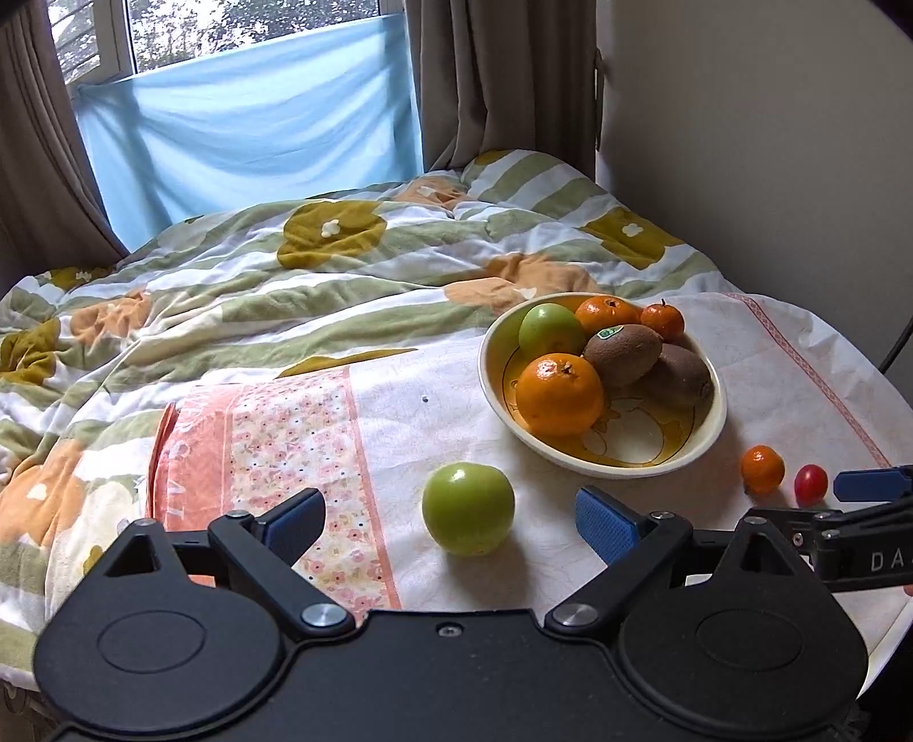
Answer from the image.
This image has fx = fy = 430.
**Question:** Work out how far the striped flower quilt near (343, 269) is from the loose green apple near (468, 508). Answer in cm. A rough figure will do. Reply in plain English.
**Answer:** Measured in 3D, the distance from the striped flower quilt near (343, 269) to the loose green apple near (468, 508) is 71 centimetres.

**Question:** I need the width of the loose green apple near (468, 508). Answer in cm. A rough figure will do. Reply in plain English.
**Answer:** The span of the loose green apple near (468, 508) from edge to edge is 5 centimetres.

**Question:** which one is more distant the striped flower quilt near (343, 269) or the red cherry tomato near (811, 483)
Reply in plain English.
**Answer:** For the striped flower quilt near (343, 269) versus the red cherry tomato near (811, 483), the deeper object is the striped flower quilt.

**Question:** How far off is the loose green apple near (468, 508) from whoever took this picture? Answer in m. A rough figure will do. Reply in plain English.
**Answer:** Seen from the camera, the loose green apple near (468, 508) lies at a depth of 0.22 metres.

